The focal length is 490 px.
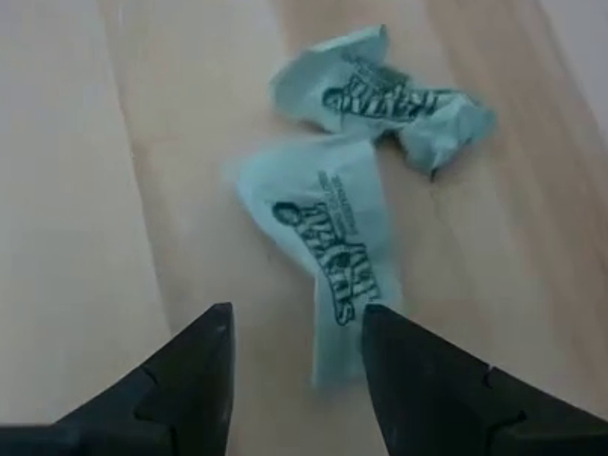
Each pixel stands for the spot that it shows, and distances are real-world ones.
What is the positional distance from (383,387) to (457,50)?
97mm

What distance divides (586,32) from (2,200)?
0.166 metres

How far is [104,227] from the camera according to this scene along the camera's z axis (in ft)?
0.380

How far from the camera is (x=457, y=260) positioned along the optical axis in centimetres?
12.6

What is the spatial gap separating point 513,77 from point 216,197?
3.50 inches

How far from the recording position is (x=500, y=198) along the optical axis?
132 millimetres

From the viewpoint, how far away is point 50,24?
127mm

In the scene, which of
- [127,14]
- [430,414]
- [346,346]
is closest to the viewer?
[430,414]

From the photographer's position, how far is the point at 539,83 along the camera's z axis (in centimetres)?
14.2

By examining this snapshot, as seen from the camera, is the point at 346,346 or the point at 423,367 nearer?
the point at 423,367

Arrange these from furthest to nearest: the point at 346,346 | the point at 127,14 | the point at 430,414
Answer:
the point at 127,14 > the point at 346,346 > the point at 430,414

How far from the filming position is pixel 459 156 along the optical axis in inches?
5.25

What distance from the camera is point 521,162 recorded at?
135 mm

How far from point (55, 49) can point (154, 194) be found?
0.162 ft

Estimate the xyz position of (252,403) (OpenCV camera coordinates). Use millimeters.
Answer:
(-12, 40, 111)

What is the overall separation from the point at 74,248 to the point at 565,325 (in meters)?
0.122

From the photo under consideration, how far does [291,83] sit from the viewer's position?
126 millimetres

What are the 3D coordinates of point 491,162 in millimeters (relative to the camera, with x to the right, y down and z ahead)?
(49, -17, 134)

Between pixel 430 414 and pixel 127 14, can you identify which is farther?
pixel 127 14

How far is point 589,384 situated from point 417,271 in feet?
0.161

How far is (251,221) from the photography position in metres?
0.121

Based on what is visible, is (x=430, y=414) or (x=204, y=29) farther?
(x=204, y=29)

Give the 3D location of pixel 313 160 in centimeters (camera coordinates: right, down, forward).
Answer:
(0.2, -1.6, 12.0)
